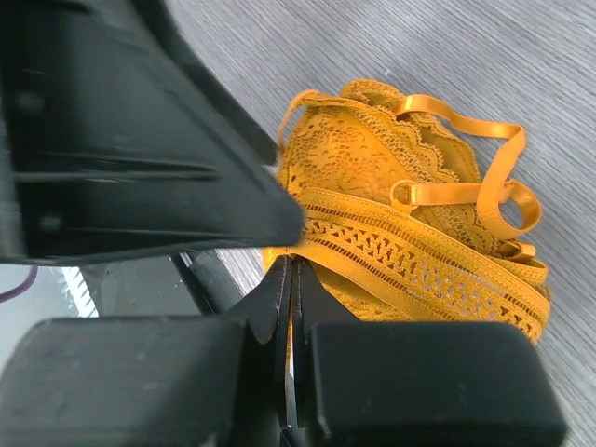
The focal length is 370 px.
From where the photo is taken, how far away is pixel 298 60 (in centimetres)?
25.7

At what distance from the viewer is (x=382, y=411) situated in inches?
1.18

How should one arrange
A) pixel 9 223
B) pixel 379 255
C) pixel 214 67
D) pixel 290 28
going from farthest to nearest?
pixel 214 67, pixel 290 28, pixel 379 255, pixel 9 223

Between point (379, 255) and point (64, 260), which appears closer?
point (64, 260)

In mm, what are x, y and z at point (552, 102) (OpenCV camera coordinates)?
(128, -61, 182)

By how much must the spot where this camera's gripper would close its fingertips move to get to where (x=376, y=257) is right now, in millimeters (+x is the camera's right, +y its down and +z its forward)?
(31, -5, -16)

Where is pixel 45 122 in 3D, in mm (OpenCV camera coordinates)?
(-63, -25, 90)

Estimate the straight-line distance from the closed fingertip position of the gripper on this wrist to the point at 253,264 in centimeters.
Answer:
11.7

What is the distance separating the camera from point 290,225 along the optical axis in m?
0.12

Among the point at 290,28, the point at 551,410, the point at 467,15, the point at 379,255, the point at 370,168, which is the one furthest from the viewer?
the point at 290,28

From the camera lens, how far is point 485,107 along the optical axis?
0.20m

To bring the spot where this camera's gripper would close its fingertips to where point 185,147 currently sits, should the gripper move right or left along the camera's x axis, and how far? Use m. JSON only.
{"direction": "left", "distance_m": 0.028}

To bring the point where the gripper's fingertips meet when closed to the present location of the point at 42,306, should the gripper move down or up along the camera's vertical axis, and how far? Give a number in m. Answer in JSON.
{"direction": "down", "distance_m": 0.071}

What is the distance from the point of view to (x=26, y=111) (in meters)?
0.09

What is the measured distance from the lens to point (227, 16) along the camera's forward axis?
0.960ft

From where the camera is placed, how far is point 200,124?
3.82 inches

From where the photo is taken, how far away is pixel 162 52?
89mm

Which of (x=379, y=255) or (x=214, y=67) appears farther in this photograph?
(x=214, y=67)

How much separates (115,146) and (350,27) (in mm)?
199

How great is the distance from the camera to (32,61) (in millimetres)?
83

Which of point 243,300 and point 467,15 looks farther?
point 467,15

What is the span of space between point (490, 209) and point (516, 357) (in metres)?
0.13

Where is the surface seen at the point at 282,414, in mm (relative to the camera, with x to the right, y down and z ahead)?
(-3, 38, 72)

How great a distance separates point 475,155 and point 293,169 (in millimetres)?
103

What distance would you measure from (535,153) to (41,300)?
0.46 meters

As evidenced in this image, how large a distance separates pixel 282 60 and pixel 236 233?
0.19 meters

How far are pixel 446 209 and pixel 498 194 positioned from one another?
0.02 metres
